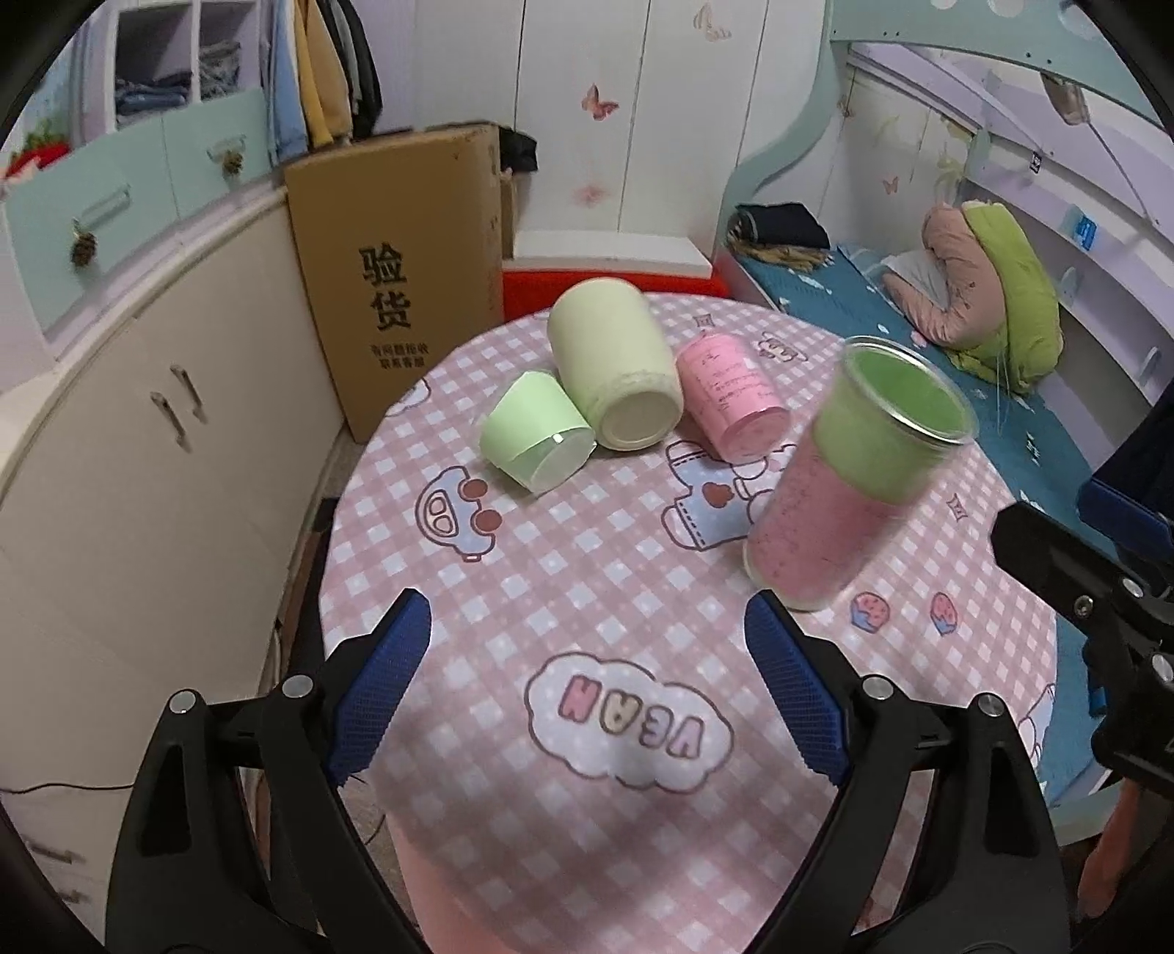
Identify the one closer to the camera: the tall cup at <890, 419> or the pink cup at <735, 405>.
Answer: The tall cup.
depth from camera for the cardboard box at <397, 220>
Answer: About 0.773 m.
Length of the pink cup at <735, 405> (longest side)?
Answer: About 0.091 m.
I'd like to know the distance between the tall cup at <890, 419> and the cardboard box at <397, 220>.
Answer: About 0.957 m.
